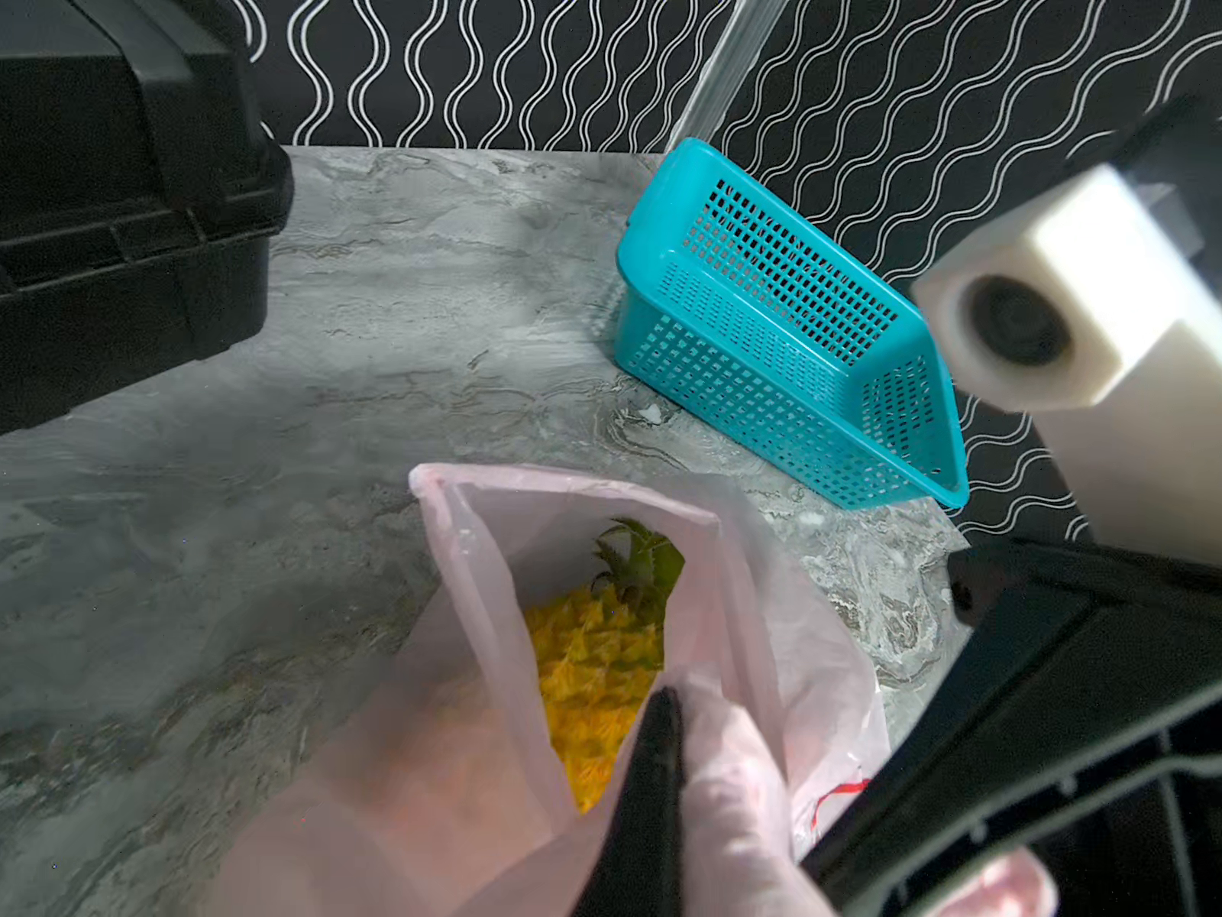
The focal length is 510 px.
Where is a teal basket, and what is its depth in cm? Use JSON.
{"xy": [765, 329], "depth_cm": 60.4}
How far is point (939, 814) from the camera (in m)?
0.093
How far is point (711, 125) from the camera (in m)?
0.694
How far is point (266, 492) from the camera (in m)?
0.270
